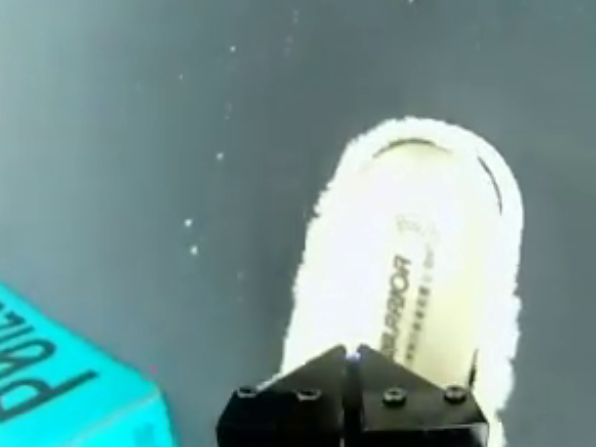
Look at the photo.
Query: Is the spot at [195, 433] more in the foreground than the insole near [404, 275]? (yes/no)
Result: No
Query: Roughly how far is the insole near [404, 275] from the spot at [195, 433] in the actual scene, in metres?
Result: 0.239 m
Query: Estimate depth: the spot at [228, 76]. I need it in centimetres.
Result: 22.5 cm
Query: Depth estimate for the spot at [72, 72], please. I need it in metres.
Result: 0.305 m
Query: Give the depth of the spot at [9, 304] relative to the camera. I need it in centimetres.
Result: 41.4 cm
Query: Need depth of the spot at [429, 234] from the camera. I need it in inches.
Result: 6.1 in
